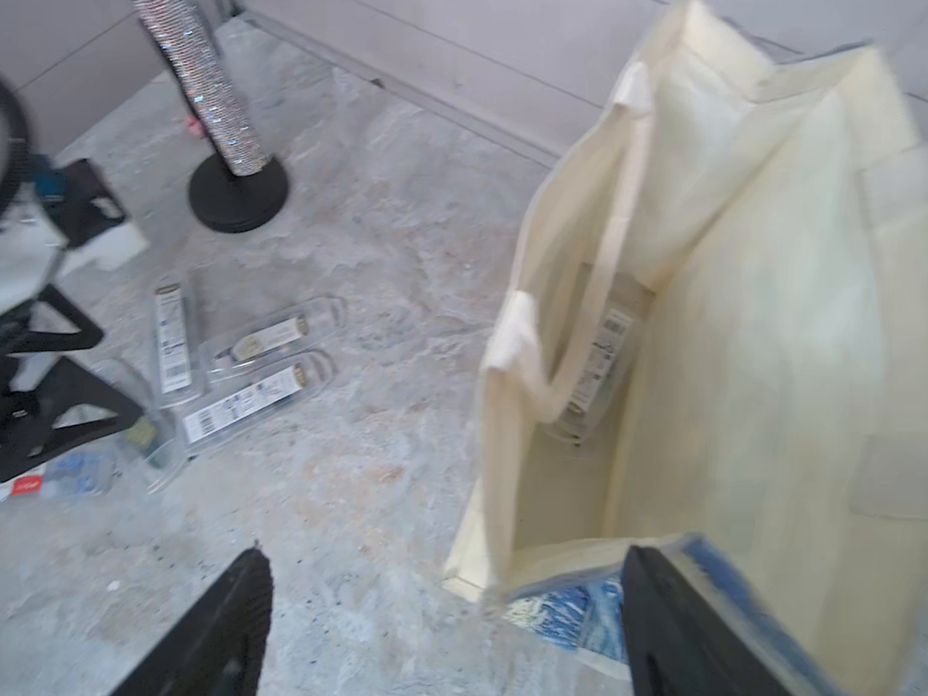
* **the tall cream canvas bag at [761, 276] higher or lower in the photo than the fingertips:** higher
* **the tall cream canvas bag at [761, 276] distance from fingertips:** 0.329 m
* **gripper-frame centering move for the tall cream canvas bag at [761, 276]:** right by 0.211 m, down by 0.060 m
